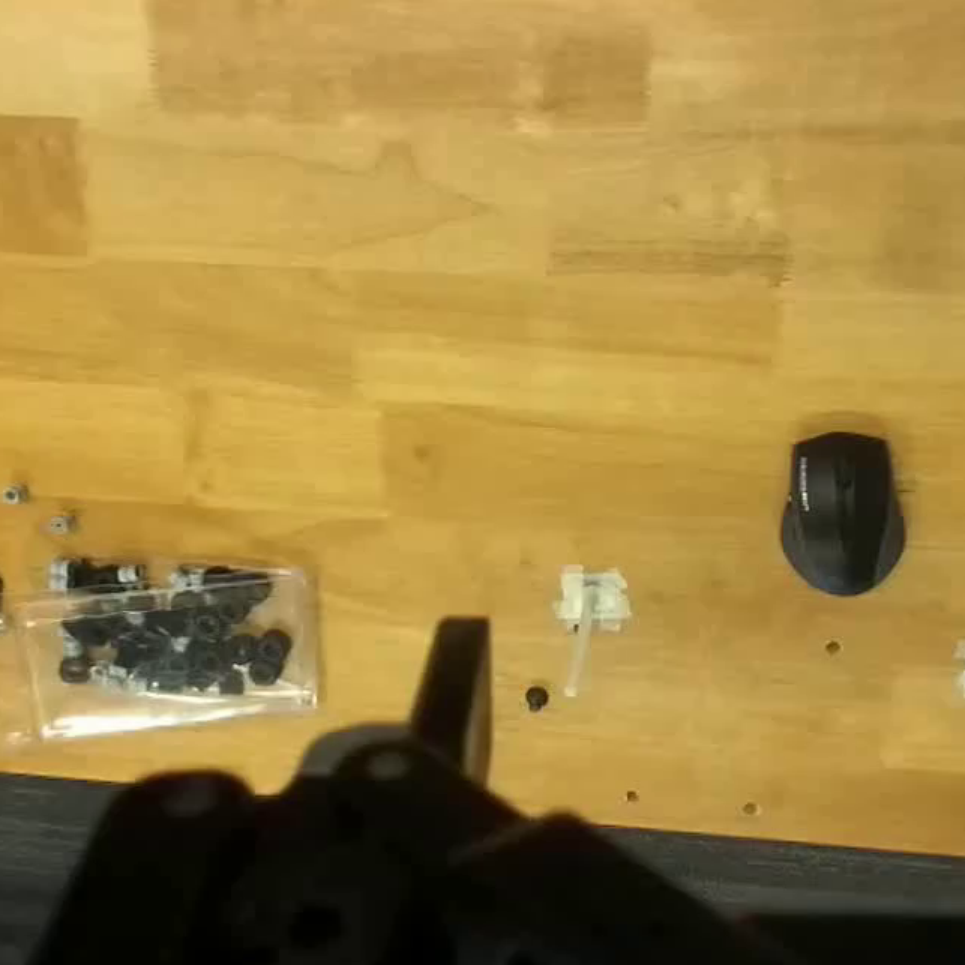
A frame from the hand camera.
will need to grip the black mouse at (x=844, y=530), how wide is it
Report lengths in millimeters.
67 mm
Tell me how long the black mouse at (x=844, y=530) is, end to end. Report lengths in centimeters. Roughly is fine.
10 cm
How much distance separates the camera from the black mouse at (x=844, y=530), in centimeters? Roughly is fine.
64 cm
